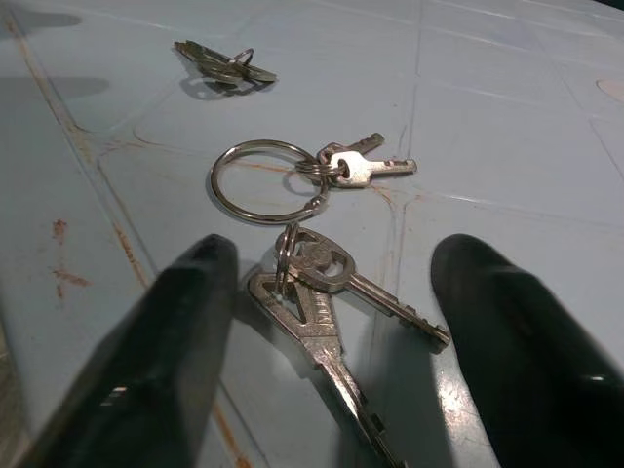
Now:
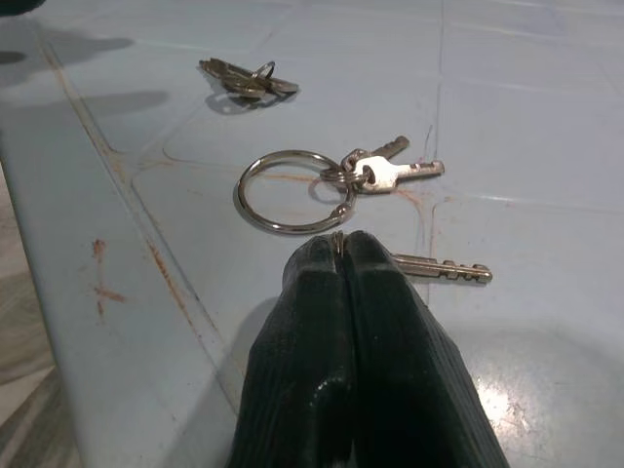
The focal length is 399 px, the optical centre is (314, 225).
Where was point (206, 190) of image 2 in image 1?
[177, 175]
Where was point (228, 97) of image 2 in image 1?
[204, 81]
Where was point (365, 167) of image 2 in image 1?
[340, 161]
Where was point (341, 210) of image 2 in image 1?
[315, 202]
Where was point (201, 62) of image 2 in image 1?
[176, 44]
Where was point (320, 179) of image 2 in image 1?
[295, 171]
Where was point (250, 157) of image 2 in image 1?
[224, 144]
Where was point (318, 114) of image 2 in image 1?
[295, 106]
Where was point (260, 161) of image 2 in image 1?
[235, 149]
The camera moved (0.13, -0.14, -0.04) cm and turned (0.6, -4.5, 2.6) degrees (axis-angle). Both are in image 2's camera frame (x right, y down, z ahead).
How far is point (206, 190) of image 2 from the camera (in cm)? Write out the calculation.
Same point in image 1: (177, 175)
Lens distortion: small
Without the rotation = (177, 175) rotated by (-0.6, 4.5, -2.6) degrees = (209, 186)
Parallax in y = 186 - 190 = -4 px, too small to triangulate
Depth ~ 14.3 cm
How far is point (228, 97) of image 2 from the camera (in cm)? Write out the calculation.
Same point in image 1: (204, 81)
Lens distortion: small
Without the rotation = (204, 81) rotated by (-0.6, 4.5, -2.6) degrees = (231, 93)
Parallax in y = 93 - 97 = -4 px, too small to triangulate
Depth ~ 19.2 cm
